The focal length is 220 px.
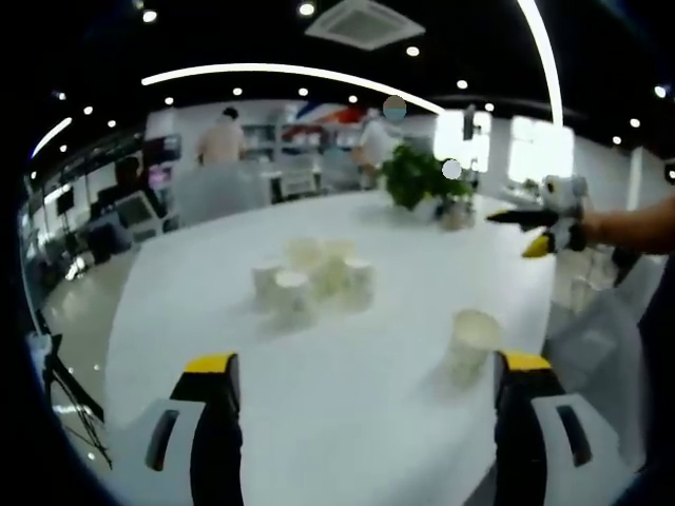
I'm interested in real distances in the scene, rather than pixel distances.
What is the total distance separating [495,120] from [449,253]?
5.538 m

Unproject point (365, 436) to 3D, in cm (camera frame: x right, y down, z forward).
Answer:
(0.5, 19.4, 19.0)

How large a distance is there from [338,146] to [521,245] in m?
5.418

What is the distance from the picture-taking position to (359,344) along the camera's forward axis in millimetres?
321

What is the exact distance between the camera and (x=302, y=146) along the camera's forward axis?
187.27 inches

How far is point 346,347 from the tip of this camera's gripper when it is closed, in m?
0.207

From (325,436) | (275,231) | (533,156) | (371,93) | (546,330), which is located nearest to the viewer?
(325,436)

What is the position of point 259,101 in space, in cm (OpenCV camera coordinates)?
(-226.9, -355.0, 375.1)

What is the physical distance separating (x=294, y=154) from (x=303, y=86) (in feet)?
6.029

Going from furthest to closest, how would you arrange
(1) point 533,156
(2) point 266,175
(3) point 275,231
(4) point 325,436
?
(1) point 533,156, (2) point 266,175, (3) point 275,231, (4) point 325,436

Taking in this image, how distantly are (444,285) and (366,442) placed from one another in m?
0.366

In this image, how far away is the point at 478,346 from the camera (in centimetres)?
22.5

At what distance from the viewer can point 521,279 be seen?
1.610 feet

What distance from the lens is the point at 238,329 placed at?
0.325 meters

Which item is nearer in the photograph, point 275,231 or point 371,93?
point 275,231

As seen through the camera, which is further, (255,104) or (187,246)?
(255,104)

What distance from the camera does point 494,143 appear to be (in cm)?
415.7

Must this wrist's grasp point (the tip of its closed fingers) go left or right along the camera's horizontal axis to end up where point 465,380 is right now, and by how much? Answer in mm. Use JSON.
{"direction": "right", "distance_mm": 147}

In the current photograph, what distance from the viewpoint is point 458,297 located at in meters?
0.428

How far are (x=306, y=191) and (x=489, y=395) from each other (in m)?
2.997

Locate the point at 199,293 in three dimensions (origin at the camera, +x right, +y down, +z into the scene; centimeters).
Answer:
(-35.2, 7.4, 39.6)

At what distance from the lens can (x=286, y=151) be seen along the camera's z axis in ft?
15.032

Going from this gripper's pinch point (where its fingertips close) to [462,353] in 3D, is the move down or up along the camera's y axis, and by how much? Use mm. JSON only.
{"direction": "down", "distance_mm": 58}

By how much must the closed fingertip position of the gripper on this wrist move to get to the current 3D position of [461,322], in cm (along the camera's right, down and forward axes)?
(12.7, 2.7, 12.8)

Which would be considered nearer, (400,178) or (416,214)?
(400,178)

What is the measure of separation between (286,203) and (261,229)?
392mm

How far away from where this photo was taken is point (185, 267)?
1.605 feet
